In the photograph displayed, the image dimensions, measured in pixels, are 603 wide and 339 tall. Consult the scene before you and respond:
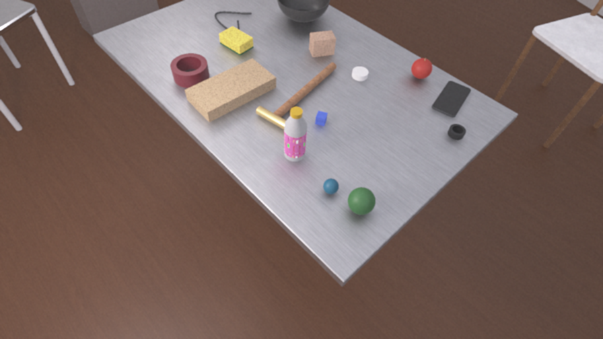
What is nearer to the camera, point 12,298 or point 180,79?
point 180,79

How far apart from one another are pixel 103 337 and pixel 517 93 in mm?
2432

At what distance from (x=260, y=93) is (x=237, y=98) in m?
0.084

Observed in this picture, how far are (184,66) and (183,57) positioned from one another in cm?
3.3

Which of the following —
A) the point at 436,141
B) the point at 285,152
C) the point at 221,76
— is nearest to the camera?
the point at 285,152

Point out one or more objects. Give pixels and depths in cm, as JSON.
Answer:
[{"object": "hammer", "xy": [294, 99], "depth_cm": 114.7}, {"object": "box", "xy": [322, 44], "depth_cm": 128.2}, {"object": "bottle", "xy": [295, 135], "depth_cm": 95.0}]

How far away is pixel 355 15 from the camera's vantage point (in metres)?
2.725

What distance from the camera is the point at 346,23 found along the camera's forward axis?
145.5 centimetres

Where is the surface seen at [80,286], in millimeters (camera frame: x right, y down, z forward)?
(-846, 447, 1467)

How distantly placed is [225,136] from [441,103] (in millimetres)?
668

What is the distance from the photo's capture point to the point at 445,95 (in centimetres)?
121.1

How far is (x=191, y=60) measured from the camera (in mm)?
1222

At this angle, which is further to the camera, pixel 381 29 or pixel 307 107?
pixel 381 29

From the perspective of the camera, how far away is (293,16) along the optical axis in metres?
1.384

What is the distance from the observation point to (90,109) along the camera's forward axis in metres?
2.042

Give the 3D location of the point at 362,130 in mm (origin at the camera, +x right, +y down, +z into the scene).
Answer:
(177, -114, 1114)

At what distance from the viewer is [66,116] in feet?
6.586

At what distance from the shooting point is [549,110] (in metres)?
2.199
